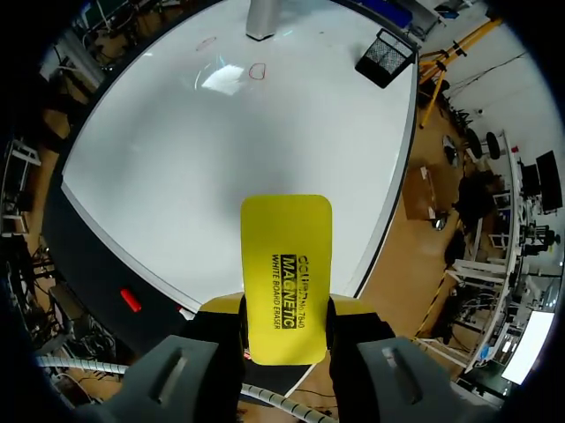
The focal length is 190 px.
What's the distance between the surface at (432, 228) and the surface at (290, 269) in millimetres? Answer in a sentence.
The estimated distance from the surface at (290, 269) to the surface at (432, 228) is 1677 millimetres.

For this image, determine the depth of the surface at (290, 269). Measure in millimetres. Answer in a sentence.
Judging by eye, the surface at (290, 269) is 91 millimetres from the camera.

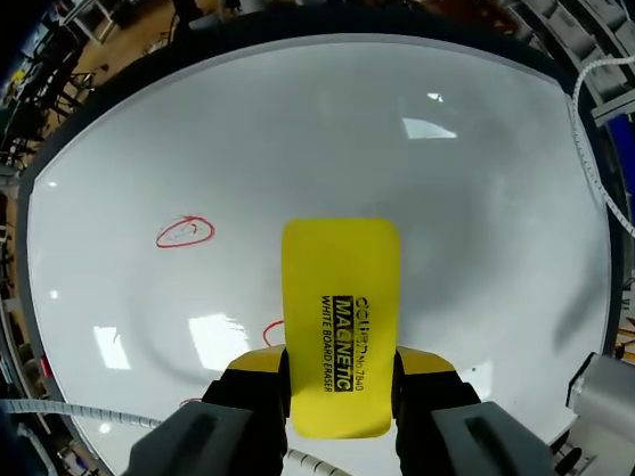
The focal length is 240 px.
What's the distance between the surface at (454, 357) and the surface at (498, 382) in millimetres? Answer in a sentence.
The estimated distance from the surface at (498, 382) to the surface at (454, 357) is 70 millimetres.

For this image, determine the depth of the surface at (314, 95). Measure in millimetres. Answer in a sentence.
Judging by eye, the surface at (314, 95) is 157 millimetres from the camera.

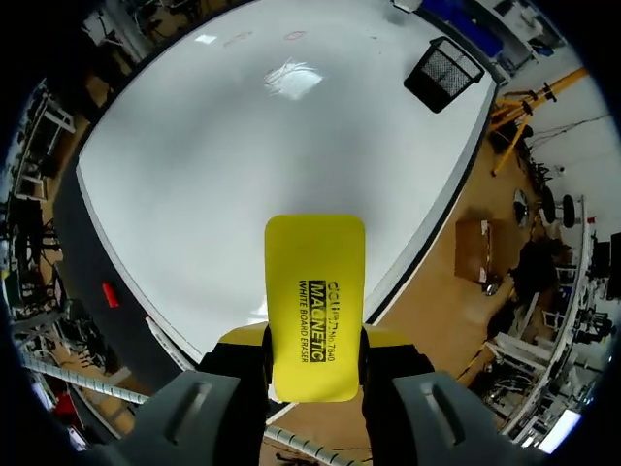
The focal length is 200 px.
What's the distance between the surface at (218, 115) and the surface at (476, 168) in millimetres? Answer in a sentence.
The estimated distance from the surface at (476, 168) to the surface at (218, 115) is 1655 millimetres.

For this image, determine the depth of the surface at (446, 240). Measure in millimetres. Answer in a sentence.
Judging by eye, the surface at (446, 240) is 1070 millimetres from the camera.

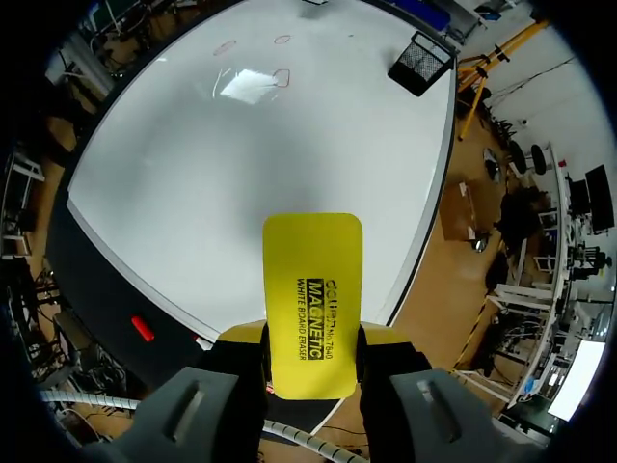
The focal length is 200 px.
What's the distance between the surface at (219, 168) and the surface at (420, 98) in millimetres? Answer in a sentence.
The estimated distance from the surface at (420, 98) to the surface at (219, 168) is 353 millimetres.

For this image, determine the depth of the surface at (193, 307). Measure in millimetres. Answer in a sentence.
Judging by eye, the surface at (193, 307) is 196 millimetres from the camera.

